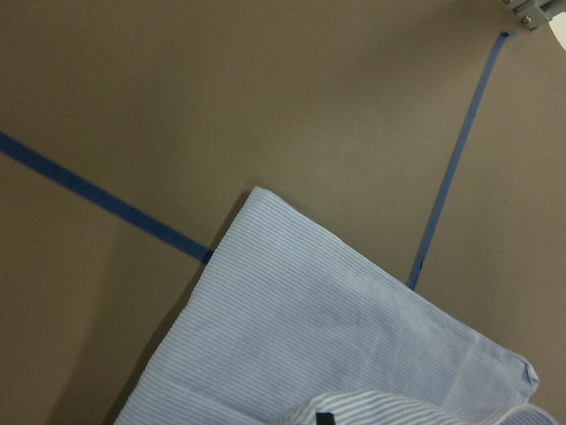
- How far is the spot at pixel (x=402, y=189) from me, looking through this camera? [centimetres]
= 34.9
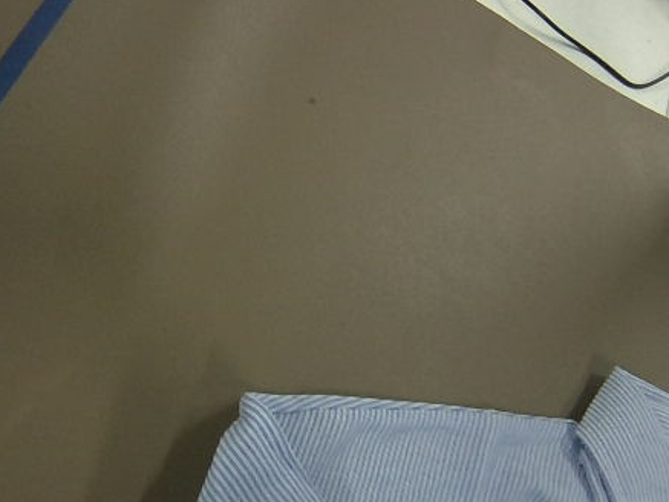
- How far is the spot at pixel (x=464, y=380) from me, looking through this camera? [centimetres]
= 32.8
